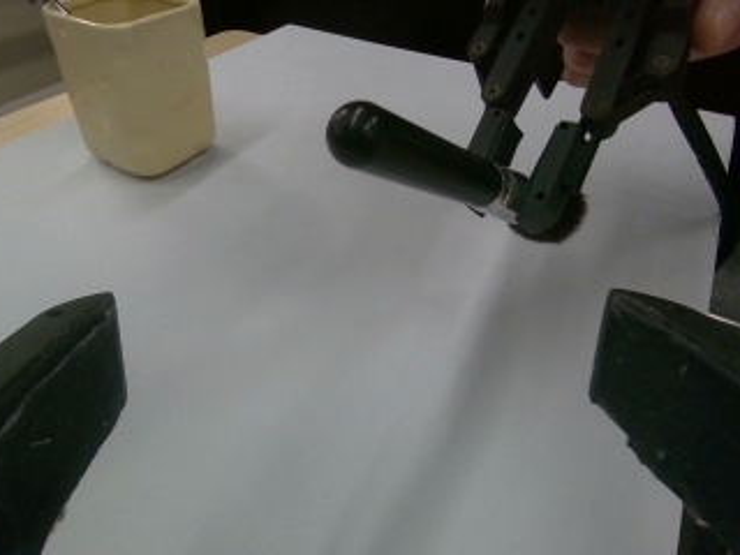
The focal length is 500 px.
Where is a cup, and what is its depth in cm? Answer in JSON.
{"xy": [128, 47], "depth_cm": 30.4}
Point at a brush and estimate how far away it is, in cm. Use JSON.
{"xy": [380, 144], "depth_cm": 11.9}
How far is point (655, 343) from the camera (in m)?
0.078
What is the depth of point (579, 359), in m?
0.252
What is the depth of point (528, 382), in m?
0.242
